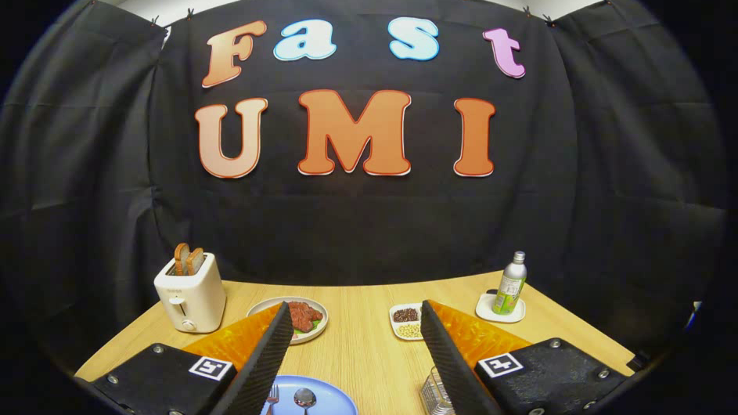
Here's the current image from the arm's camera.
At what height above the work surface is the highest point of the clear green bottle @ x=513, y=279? 0.153 metres
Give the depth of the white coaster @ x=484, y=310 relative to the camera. 0.524 metres
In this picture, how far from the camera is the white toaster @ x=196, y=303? 0.416 metres
